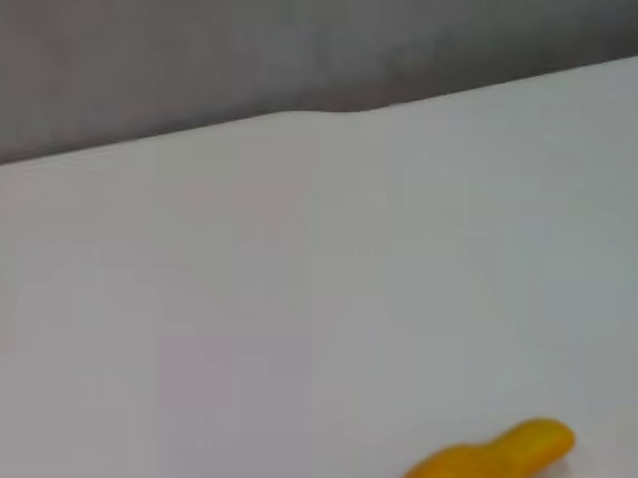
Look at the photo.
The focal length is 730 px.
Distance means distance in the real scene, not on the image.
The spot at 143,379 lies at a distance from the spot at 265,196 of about 13.0 cm.
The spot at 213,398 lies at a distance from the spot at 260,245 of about 9.6 cm.
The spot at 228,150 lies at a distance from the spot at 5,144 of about 15.0 cm.
